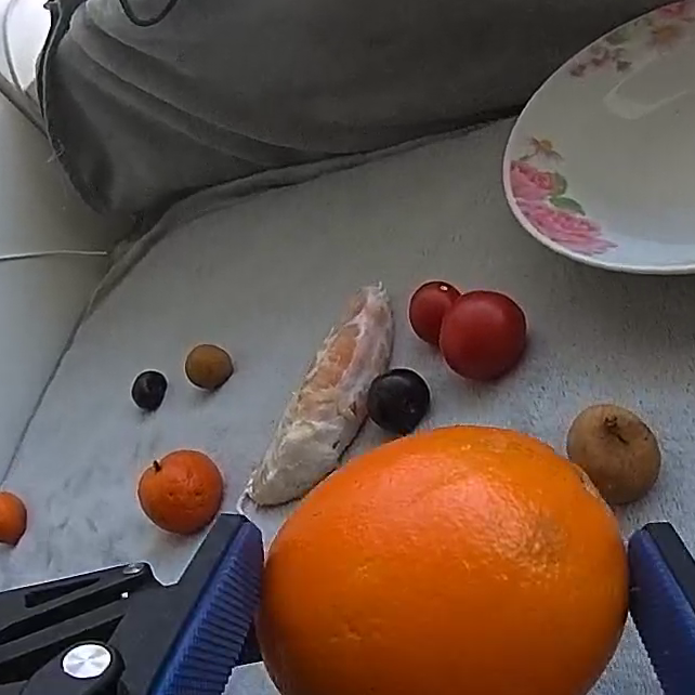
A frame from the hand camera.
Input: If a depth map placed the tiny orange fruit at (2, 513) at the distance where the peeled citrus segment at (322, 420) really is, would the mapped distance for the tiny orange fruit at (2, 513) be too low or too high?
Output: Too low.
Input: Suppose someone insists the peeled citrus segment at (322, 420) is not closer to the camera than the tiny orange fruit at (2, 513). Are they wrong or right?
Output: Wrong.
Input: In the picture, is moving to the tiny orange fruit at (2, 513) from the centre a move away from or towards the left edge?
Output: Towards.
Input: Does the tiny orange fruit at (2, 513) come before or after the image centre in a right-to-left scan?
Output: After.
